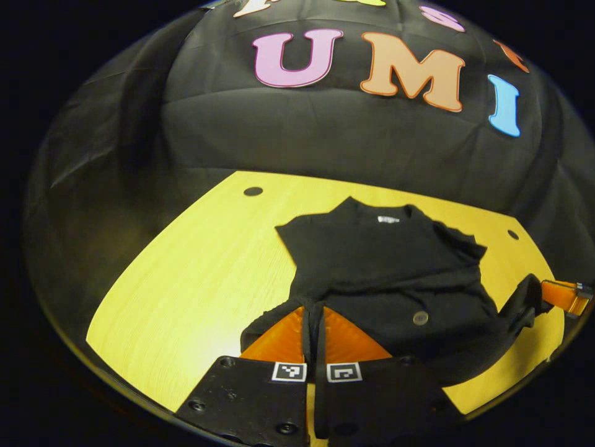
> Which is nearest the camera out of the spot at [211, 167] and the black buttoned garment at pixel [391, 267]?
black buttoned garment at pixel [391, 267]
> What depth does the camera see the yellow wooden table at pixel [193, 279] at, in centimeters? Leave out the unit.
26.6
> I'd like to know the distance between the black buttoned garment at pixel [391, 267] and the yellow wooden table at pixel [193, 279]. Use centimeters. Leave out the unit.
30.0
